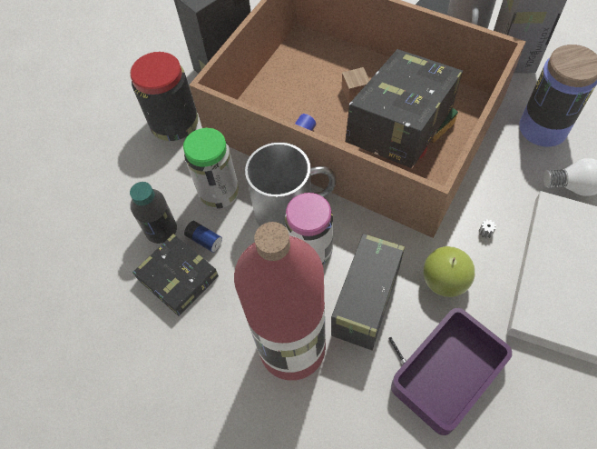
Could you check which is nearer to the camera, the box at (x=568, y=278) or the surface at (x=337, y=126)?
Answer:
box at (x=568, y=278)
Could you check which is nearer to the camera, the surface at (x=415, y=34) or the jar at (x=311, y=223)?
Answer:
jar at (x=311, y=223)
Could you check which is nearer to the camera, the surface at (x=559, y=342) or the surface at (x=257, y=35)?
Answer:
surface at (x=559, y=342)
